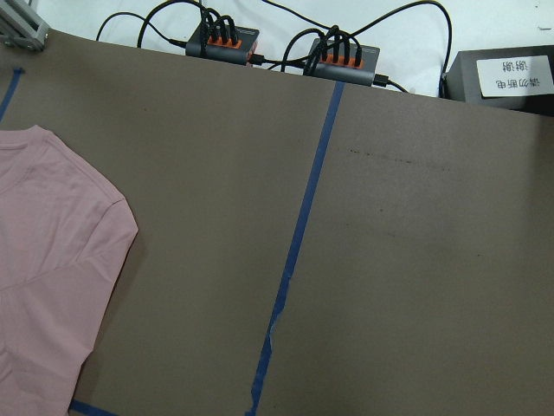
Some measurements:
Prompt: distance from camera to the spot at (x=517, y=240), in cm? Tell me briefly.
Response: Looking through the camera, the spot at (x=517, y=240) is about 38.7 centimeters away.

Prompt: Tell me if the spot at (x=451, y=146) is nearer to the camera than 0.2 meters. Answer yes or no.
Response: no

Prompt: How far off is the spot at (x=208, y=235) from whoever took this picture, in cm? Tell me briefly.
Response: In this image, the depth of the spot at (x=208, y=235) is roughly 42.7 centimeters.

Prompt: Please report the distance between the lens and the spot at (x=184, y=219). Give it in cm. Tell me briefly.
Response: The depth of the spot at (x=184, y=219) is 43.5 centimeters.

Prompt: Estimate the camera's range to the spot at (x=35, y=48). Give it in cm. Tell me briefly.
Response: The spot at (x=35, y=48) sits 50.3 centimeters from the camera.

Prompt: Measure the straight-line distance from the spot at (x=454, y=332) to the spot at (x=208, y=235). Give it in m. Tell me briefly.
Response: The estimated distance from the spot at (x=208, y=235) to the spot at (x=454, y=332) is 0.260 meters.

